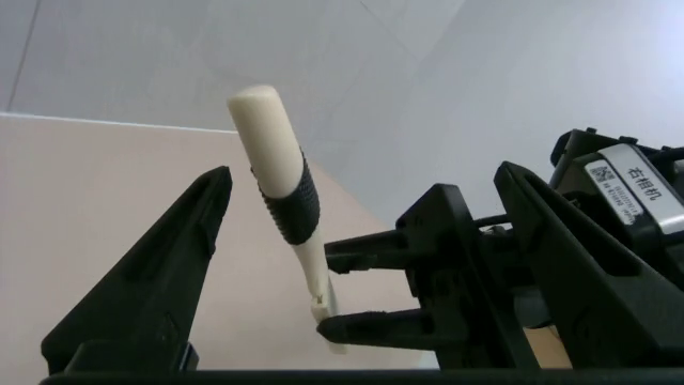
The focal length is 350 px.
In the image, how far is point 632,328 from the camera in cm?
7.0

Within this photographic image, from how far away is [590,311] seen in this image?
82 millimetres

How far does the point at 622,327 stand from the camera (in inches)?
2.85

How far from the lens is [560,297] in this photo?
94 mm

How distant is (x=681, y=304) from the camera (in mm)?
72

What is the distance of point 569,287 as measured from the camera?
0.297 ft

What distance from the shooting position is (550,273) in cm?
9.9

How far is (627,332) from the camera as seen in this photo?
0.232ft

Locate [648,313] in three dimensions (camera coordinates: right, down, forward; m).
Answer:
(0.062, 0.024, 0.070)

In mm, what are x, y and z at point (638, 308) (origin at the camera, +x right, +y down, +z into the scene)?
(61, 23, 71)
